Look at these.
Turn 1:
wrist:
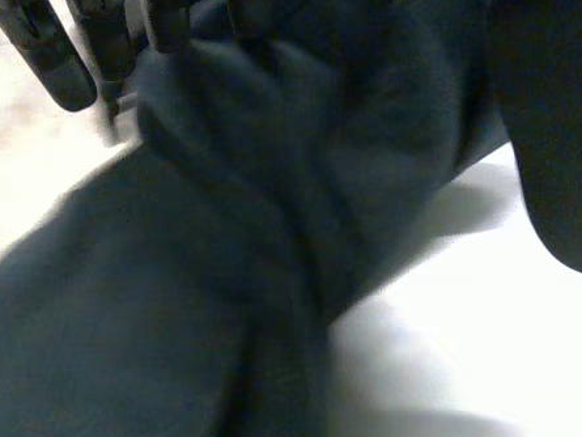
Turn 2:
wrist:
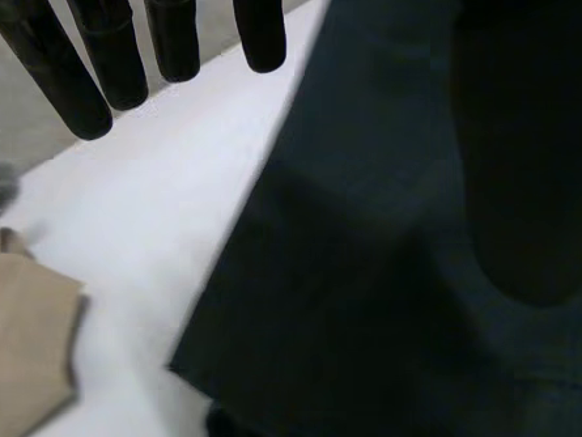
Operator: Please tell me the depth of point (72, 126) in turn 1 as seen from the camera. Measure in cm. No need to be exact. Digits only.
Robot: 82
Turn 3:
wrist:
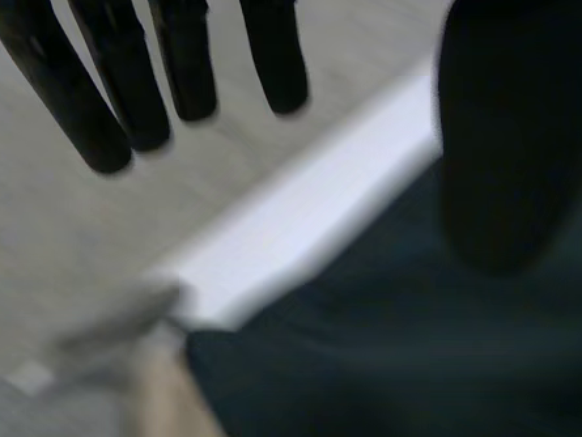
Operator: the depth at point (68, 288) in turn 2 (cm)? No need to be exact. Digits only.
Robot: 31
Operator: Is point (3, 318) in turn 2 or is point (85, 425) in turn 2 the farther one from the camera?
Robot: point (3, 318) in turn 2
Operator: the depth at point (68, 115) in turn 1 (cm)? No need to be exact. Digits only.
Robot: 82
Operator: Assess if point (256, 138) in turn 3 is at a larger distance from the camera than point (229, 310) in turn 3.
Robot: Yes.
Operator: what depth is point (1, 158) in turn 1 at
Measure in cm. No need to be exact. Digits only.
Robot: 74
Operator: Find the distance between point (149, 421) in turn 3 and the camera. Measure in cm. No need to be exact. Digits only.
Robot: 37
